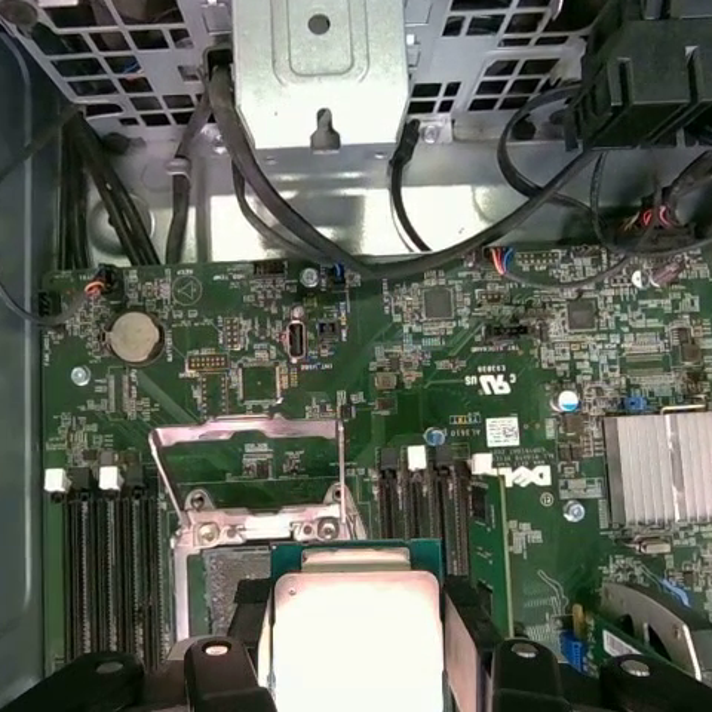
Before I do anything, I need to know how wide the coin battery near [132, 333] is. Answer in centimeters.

Just about 2.3 centimeters.

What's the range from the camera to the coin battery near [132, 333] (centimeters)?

About 23.4 centimeters from the camera.

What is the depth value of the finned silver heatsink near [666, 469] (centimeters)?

22.4 centimeters.

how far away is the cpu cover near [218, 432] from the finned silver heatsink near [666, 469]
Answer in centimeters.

17.4 centimeters or so.

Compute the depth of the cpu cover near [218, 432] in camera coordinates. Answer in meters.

It's 0.234 meters away.

